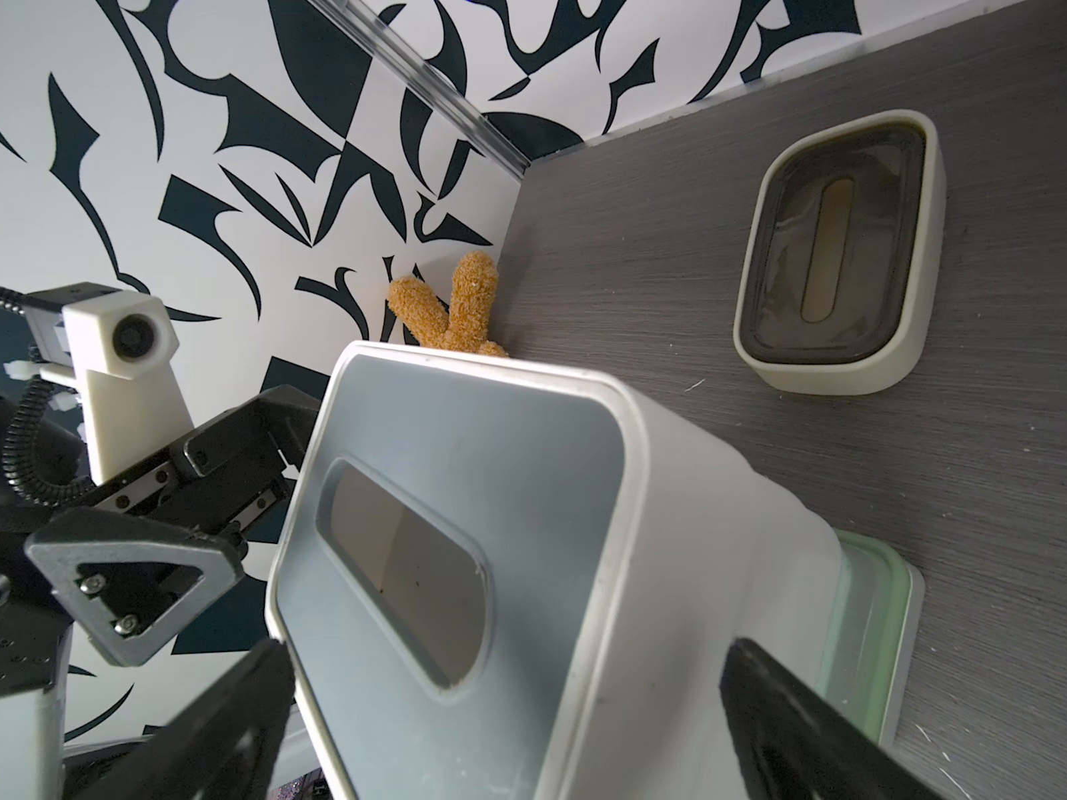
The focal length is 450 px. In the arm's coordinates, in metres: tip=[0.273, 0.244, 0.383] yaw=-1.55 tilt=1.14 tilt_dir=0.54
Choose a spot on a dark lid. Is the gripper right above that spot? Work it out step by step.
Dark lid: at (832, 248)
Spot straight below the gripper: (519, 659)
Gap right in the image ≈ 0.053 m
Gap up in the image ≈ 0.264 m
Image right, in the arm's axes = (cos(yaw), sin(yaw)) = (cos(-1.55), sin(-1.55)) = (0.021, -1.000)
Image up, in the arm's axes = (-sin(yaw), cos(yaw)) = (1.000, 0.021)
Move = gap right · image right + gap up · image up = 0.053 · (0.021, -1.000) + 0.264 · (1.000, 0.021) = (0.265, -0.047) m
Goal = tip + move = (0.273, 0.244) + (0.265, -0.047) = (0.538, 0.197) m
Distance to move = √(0.265² + (-0.047)²) = 0.269 m
Lined up (within 0.02 m)? 0.269 ≥ 0.02, so no
